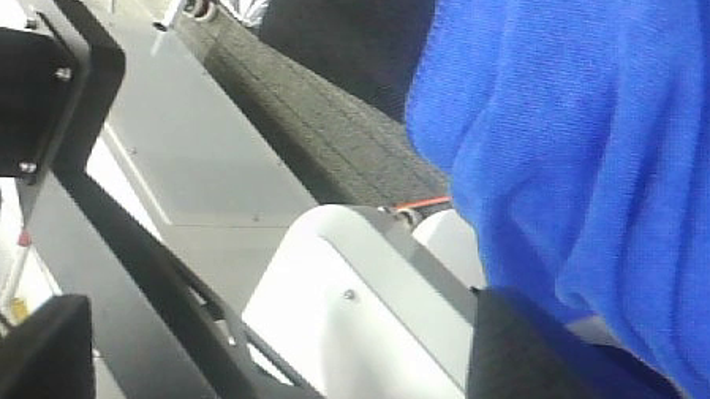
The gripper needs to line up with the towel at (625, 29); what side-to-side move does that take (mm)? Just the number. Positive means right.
114
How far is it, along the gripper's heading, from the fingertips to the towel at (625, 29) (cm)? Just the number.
14.6
